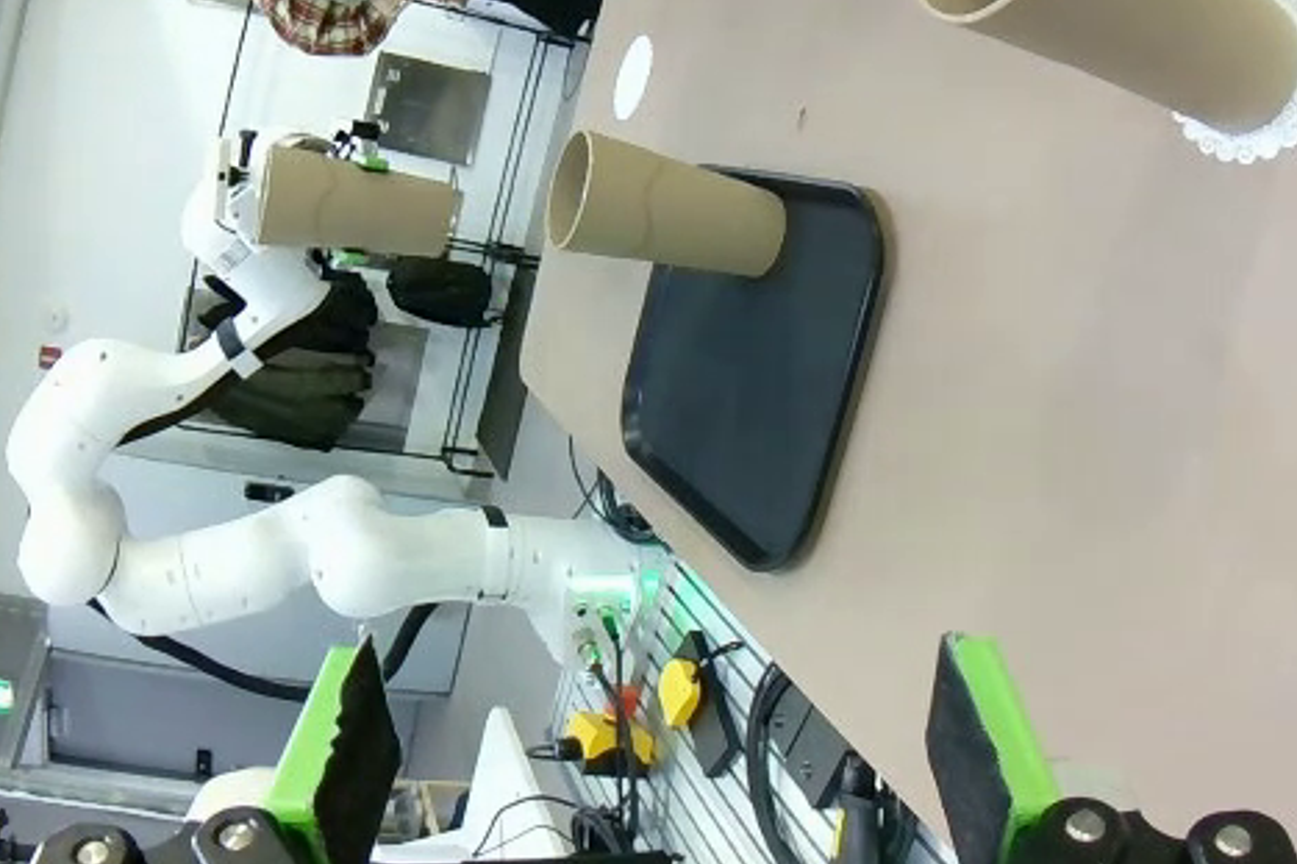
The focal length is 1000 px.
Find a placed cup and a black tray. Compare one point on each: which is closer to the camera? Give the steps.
Placed cup: at (640, 204), depth ≈ 66.1 cm
Black tray: at (745, 365), depth ≈ 74.5 cm
Comparison: 66.1 < 74.5
Closer to the camera: placed cup
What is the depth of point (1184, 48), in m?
0.311
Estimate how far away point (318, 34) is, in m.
2.280
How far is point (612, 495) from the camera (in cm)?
120.7
